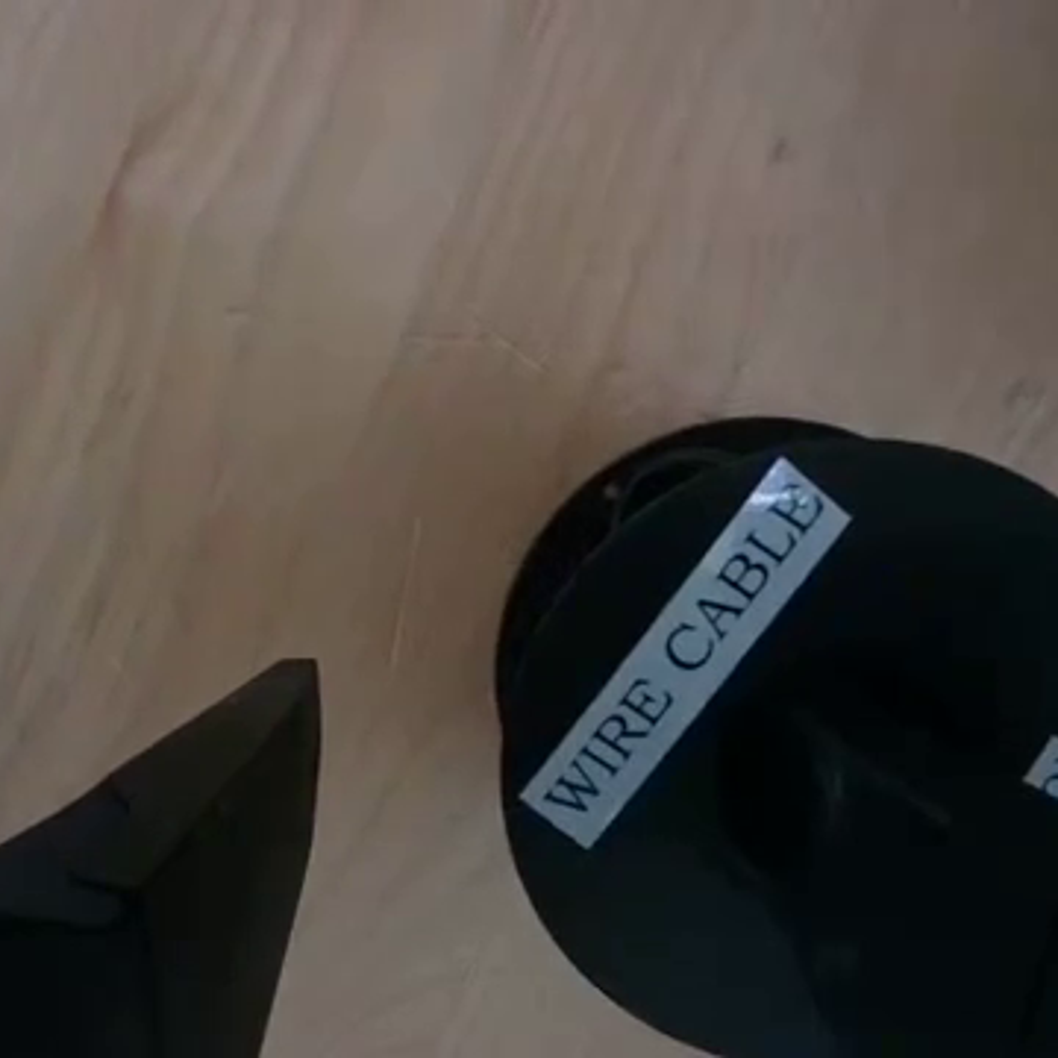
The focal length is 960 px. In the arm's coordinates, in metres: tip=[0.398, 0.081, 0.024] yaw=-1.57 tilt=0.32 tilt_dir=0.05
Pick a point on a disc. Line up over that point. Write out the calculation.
Disc: pixel (847, 680)
Going straight down, the gripper lands at: (529, 704)
Gap right in the image: about 0.030 m
Gap up in the image: about 0.006 m
Image right, in the arm's axes = (cos(yaw), sin(yaw)) = (cos(-1.57), sin(-1.57)) = (0.001, -1.000)
Image up, in the arm's axes = (-sin(yaw), cos(yaw)) = (1.000, 0.001)
Move = gap right * image right + gap up * image up = 0.030 * (0.001, -1.000) + 0.006 * (1.000, 0.001) = (0.006, -0.030) m
Goal = tip + move = (0.398, 0.081) + (0.006, -0.030) = (0.404, 0.051) m
Length of the move = sqrt(0.006^2 + (-0.030)^2) = 0.031 m
Lined up already (within 0.02 m)? 0.031 >= 0.02, so no
